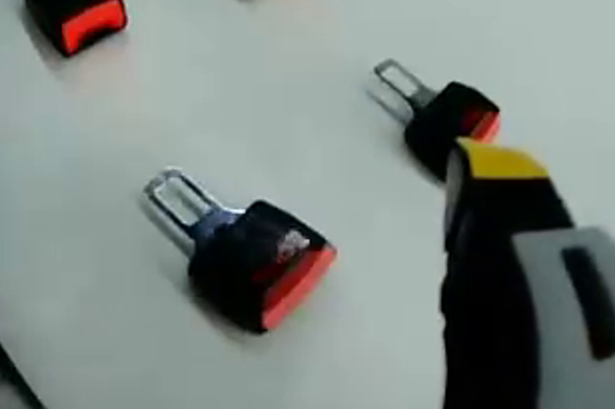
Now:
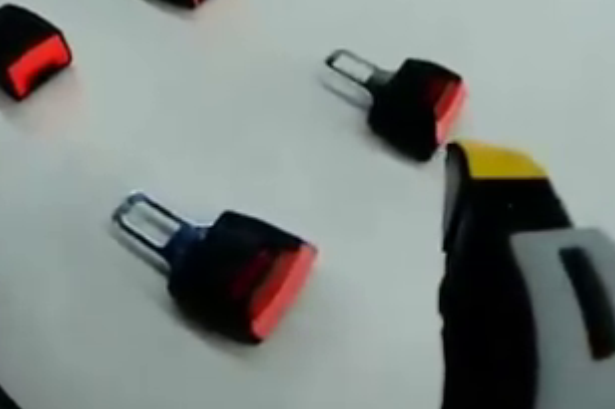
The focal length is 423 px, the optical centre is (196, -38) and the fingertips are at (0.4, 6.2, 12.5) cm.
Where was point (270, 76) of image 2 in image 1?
[318, 75]
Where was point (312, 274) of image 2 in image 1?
[329, 272]
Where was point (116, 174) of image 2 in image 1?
[155, 147]
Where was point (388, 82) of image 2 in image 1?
[430, 102]
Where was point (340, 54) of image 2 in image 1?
[389, 65]
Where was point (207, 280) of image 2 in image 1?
[229, 266]
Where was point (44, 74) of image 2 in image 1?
[97, 35]
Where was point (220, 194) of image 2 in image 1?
[257, 182]
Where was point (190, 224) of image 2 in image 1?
[221, 208]
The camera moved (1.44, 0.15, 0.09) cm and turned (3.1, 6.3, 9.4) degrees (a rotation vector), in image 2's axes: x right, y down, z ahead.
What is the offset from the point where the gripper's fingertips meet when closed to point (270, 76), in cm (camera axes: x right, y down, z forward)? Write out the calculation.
In image 1: (318, 75)
Lens distortion: too large to triangulate
Depth ≈ 25.0 cm
Right of the camera ≈ 4.5 cm
Down from the camera ≈ 7.0 cm
From the fingertips = (right, down, depth) - fingertips = (4.5, 7.0, 25.0) - (0.4, 6.2, 12.5) = (4.1, 0.8, 12.5) cm
Between the fingers? no
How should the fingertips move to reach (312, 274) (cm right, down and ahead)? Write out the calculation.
In image 1: (329, 272)
Lens distortion: too large to triangulate
Depth ≈ 14.3 cm
Right of the camera ≈ 5.1 cm
Down from the camera ≈ 13.7 cm
From the fingertips = (right, down, depth) - fingertips = (5.1, 13.7, 14.3) - (0.4, 6.2, 12.5) = (4.7, 7.5, 1.8) cm
Between the fingers? no
